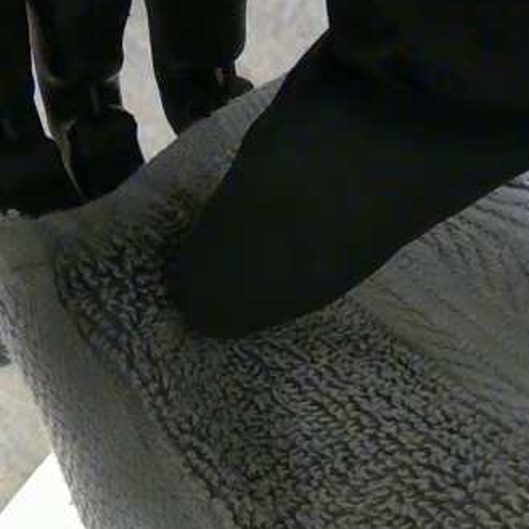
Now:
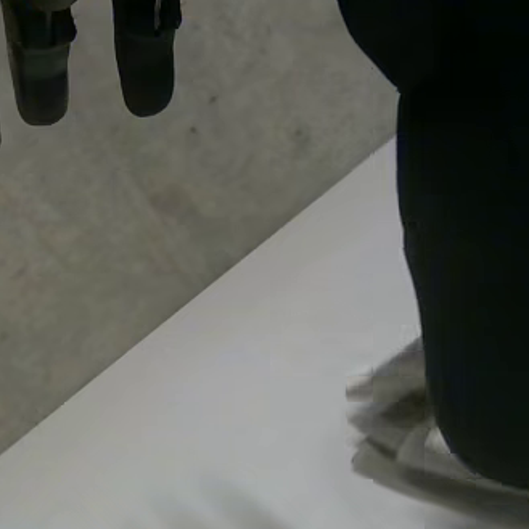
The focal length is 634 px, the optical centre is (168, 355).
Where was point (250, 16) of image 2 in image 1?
out of view
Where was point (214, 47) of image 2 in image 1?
out of view
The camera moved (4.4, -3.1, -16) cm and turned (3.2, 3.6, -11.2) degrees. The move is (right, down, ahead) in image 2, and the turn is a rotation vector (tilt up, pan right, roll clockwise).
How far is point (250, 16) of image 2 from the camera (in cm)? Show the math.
Same point in image 1: out of view, so can't triangulate
Depth by eye: about 71.5 cm
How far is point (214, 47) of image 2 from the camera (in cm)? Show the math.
Same point in image 1: out of view, so can't triangulate
Depth by eye: about 70.6 cm
